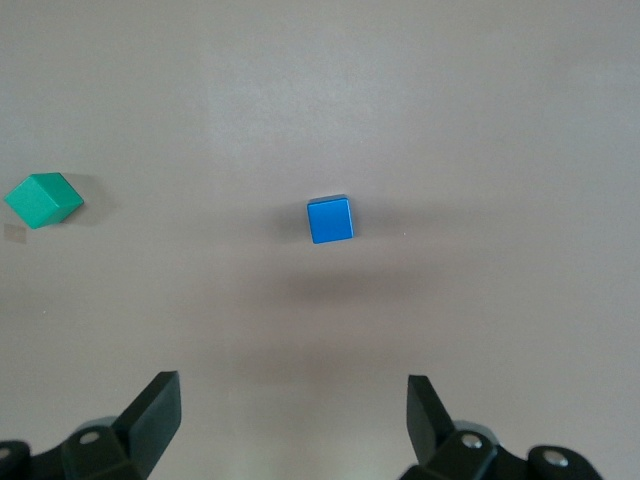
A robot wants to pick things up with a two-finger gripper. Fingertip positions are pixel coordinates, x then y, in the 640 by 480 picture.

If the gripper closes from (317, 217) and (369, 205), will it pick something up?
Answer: No

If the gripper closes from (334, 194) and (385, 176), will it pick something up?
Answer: No

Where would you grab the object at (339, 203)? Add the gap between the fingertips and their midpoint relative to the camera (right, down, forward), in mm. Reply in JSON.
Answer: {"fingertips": [[302, 222], [358, 213]], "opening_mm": 71, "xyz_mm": [10, -30, 491]}

